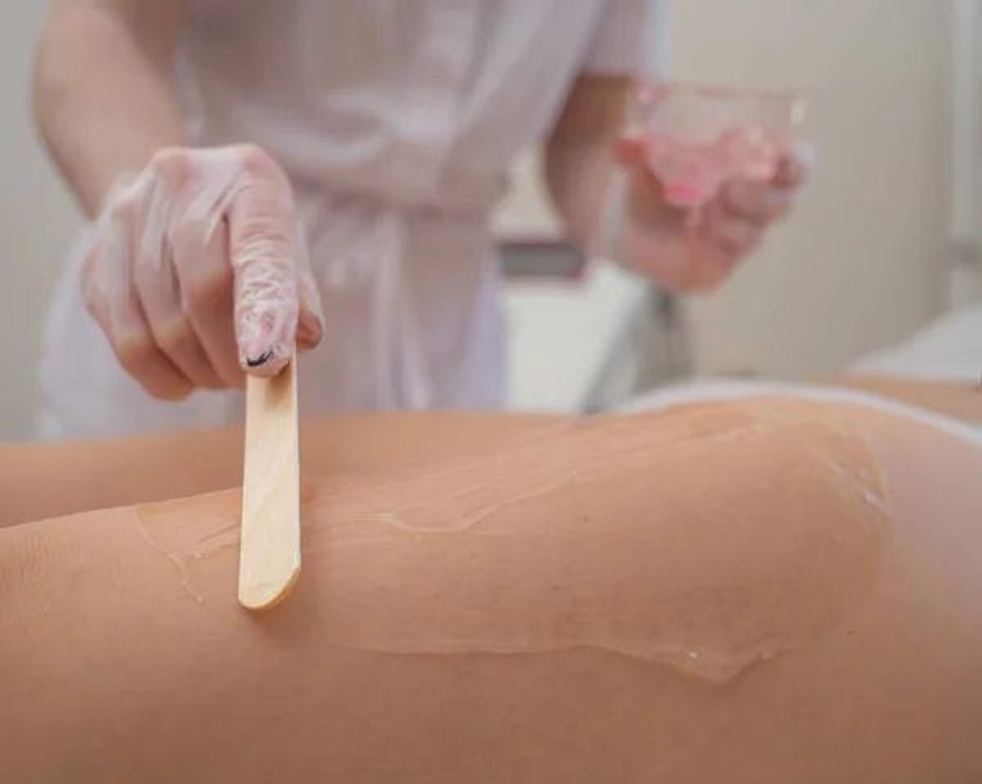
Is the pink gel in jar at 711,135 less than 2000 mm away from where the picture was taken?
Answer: Yes
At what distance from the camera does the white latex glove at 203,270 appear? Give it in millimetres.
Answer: 539 mm
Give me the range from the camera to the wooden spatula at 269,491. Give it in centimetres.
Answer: 46.4 cm
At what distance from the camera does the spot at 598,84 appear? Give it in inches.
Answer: 36.3 in
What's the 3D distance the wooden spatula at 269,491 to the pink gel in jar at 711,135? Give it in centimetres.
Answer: 34.5 cm
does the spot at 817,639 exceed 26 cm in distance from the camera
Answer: Yes
